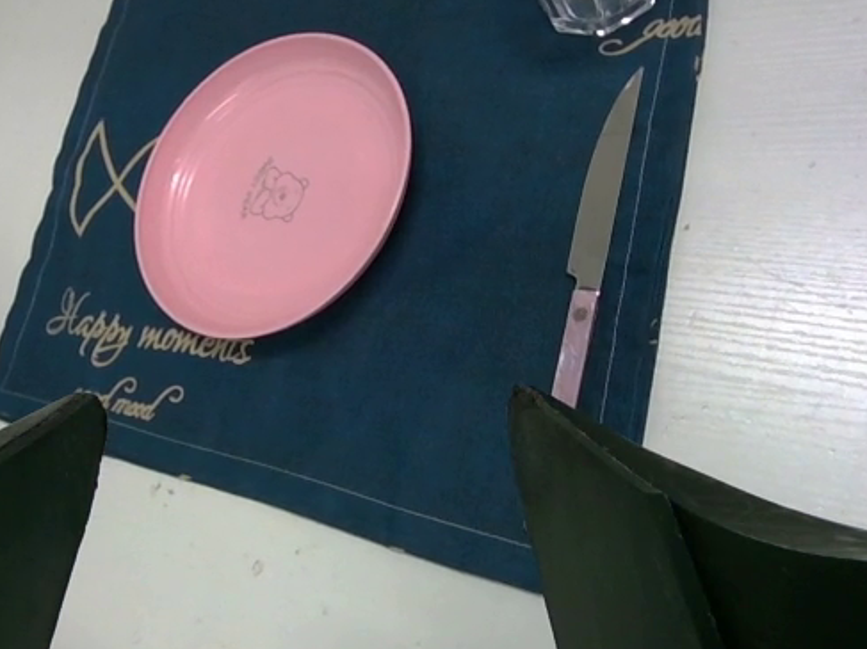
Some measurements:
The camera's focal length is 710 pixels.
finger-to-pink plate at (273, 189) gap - 31.4 centimeters.
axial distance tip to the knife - 19.9 centimeters.
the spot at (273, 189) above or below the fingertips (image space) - Above.
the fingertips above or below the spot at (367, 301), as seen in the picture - Below.
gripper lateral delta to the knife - 14.4 centimeters to the right.
